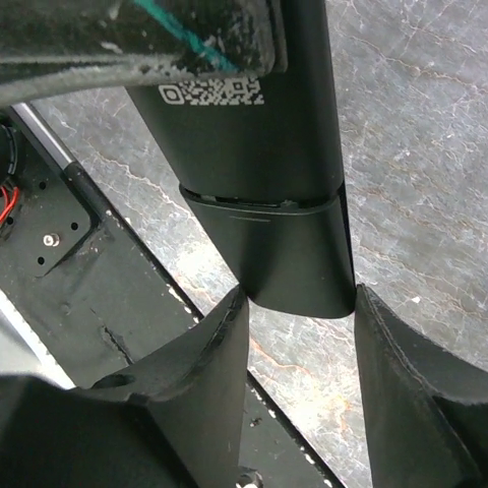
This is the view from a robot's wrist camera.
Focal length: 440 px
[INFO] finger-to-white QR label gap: 9 centimeters
